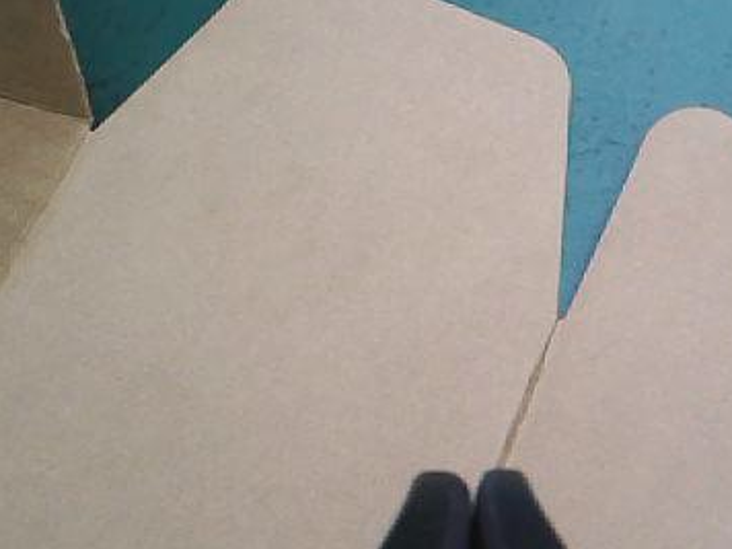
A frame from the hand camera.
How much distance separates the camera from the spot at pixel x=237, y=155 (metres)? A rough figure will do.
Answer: 0.39 metres.
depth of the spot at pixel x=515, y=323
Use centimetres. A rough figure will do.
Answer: 35 centimetres.
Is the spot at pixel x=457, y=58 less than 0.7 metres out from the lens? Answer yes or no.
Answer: Yes.
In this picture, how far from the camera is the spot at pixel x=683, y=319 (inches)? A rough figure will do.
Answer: 14 inches.
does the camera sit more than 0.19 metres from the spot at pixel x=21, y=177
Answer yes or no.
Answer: Yes.
